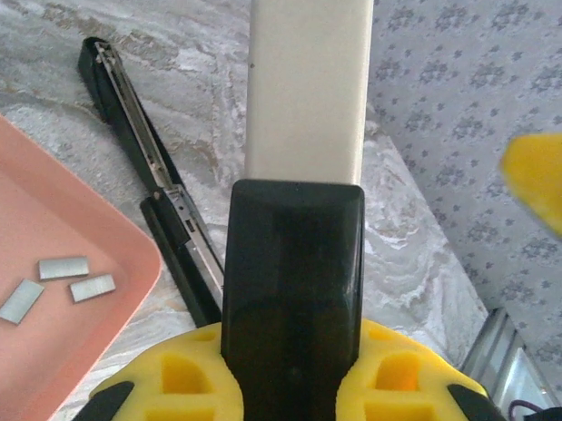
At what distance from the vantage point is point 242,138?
1.270 ft

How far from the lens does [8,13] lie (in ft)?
0.91

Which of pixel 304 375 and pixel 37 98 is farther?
pixel 37 98

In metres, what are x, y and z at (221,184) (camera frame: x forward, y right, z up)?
(0.340, -0.057, 0.025)

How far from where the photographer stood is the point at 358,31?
0.235 ft

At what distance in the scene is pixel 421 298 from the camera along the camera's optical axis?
0.47 meters

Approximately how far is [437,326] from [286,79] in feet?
1.59

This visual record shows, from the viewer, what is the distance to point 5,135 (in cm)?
20.8

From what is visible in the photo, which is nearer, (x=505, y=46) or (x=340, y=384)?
(x=340, y=384)

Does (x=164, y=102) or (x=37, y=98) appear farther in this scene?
(x=164, y=102)

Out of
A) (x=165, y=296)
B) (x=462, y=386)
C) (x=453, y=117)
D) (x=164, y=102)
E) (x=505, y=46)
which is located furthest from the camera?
(x=453, y=117)

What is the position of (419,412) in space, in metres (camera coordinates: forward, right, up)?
(0.056, 0.022, -0.032)

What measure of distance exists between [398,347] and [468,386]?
0.02 metres

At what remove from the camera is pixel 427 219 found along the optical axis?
583mm

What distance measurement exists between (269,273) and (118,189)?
9.60 inches

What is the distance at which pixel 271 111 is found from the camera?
0.07 meters

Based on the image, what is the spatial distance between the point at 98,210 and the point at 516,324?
69.0 centimetres

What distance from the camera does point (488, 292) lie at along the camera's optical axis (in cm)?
63.7

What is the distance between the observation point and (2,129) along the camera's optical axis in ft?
0.67

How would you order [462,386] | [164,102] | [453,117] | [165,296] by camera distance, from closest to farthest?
[462,386]
[165,296]
[164,102]
[453,117]

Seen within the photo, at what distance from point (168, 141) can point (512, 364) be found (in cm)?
60.4

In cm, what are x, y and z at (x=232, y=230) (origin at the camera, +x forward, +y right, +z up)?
(6.9, -0.9, -0.4)

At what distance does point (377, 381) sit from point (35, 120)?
0.29m
